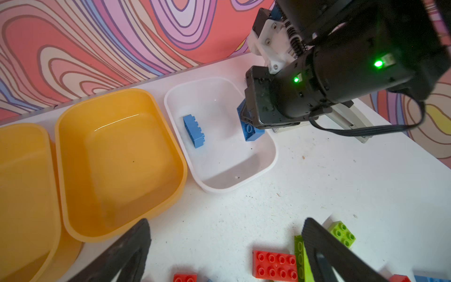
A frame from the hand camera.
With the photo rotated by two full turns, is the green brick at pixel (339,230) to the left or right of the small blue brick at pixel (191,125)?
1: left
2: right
2

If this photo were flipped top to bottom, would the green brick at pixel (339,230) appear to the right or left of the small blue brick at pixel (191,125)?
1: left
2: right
2

